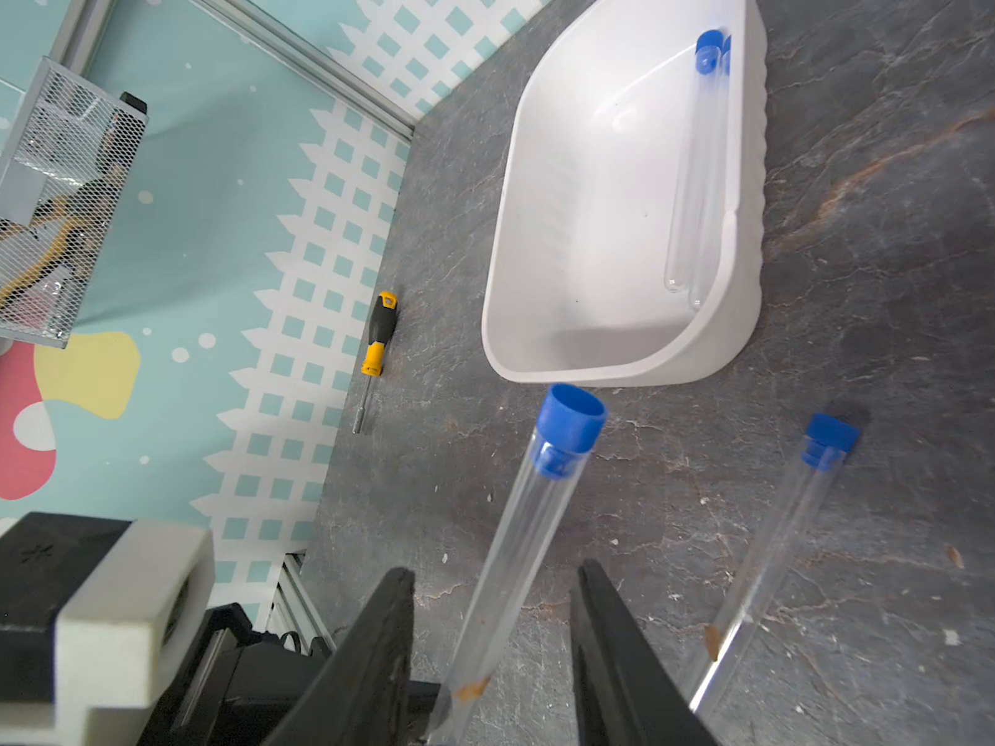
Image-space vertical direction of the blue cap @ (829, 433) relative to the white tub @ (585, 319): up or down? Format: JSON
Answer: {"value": "down"}
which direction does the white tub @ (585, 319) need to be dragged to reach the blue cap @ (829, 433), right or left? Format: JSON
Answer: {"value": "right"}
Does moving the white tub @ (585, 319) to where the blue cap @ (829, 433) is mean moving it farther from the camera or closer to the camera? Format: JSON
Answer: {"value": "closer"}
